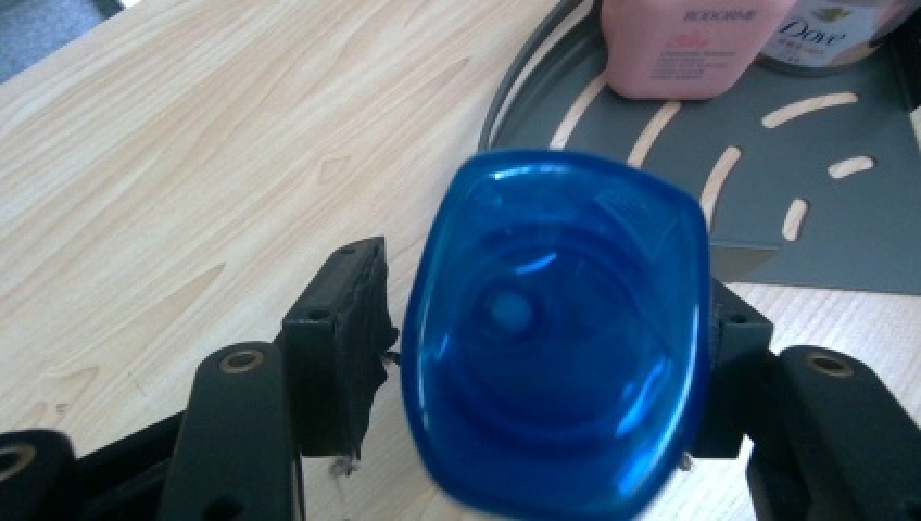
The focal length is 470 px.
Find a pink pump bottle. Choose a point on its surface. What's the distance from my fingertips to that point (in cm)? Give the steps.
Where the fingertips would meet: pixel (500, 292), depth ≈ 11.4 cm
Pink pump bottle: pixel (685, 44), depth ≈ 21.2 cm
Ahead = object depth - fingertip depth = 21.2 - 11.4 = 9.8 cm
Right of the fingertips ≈ 9.2 cm
Down from the fingertips ≈ -10.5 cm
Distance = √(ahead² + right² + down²) = √(9.8² + 9.2² + (-10.5)²) = 17.1 cm
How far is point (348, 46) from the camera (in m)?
0.28
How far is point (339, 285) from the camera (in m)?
0.09
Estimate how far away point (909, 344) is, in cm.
20.6
